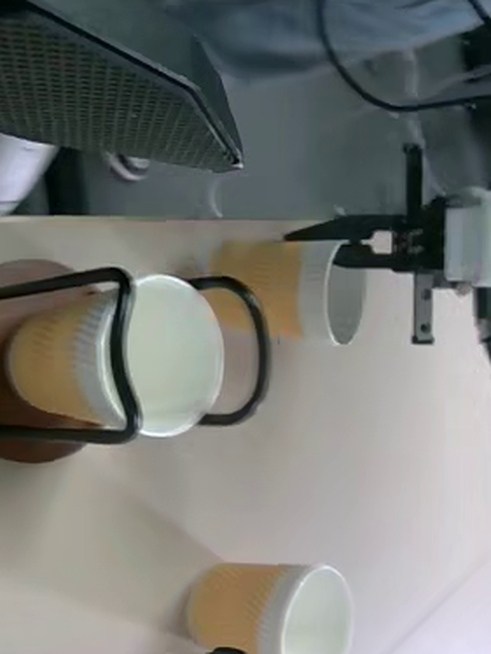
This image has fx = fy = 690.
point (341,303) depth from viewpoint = 456 millimetres
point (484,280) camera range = 379 millimetres
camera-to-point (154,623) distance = 415 millimetres
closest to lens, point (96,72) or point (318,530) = Point (96,72)
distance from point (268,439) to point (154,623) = 144 millimetres
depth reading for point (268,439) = 496 millimetres
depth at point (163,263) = 433 millimetres
